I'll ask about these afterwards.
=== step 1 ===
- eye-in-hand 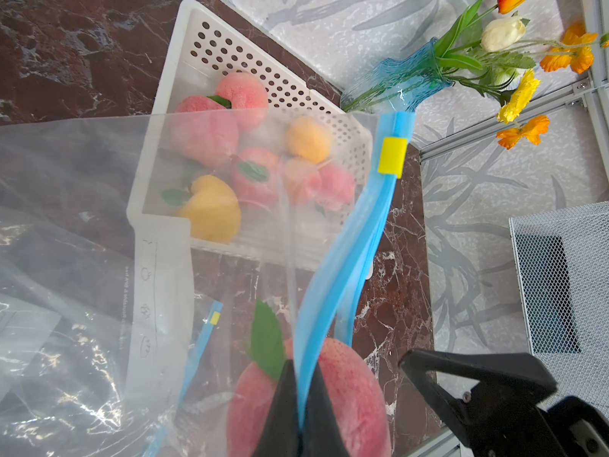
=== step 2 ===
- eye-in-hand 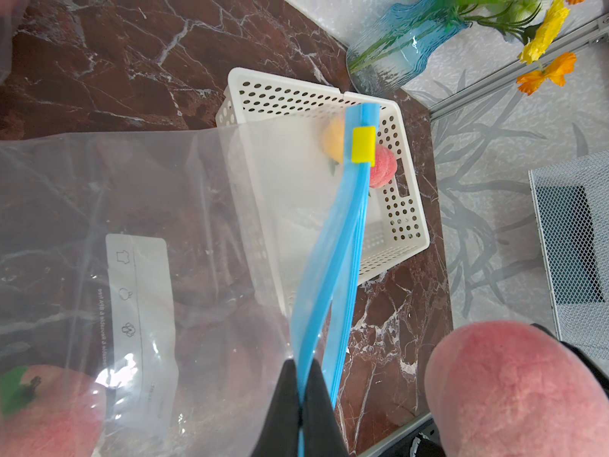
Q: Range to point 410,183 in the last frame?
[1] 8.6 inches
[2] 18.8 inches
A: [2]
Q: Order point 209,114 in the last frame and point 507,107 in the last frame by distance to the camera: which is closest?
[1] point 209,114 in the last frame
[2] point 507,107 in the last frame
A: [1]
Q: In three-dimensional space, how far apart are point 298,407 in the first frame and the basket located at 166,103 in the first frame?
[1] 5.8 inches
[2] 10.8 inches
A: [2]
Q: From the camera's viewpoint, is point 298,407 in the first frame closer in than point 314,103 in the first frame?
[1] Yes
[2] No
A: [1]
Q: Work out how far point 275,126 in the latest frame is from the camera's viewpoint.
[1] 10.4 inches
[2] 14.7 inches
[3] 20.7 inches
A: [2]
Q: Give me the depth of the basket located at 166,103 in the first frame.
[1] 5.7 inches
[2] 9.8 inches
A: [2]
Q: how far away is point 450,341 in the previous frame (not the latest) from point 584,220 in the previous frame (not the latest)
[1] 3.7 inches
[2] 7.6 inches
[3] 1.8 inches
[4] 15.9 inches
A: [4]
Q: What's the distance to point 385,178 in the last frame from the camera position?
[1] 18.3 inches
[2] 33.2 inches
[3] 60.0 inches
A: [1]
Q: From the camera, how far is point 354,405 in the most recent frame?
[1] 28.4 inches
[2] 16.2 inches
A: [2]
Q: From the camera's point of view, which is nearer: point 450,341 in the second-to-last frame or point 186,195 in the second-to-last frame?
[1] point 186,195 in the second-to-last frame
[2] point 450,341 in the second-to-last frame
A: [1]
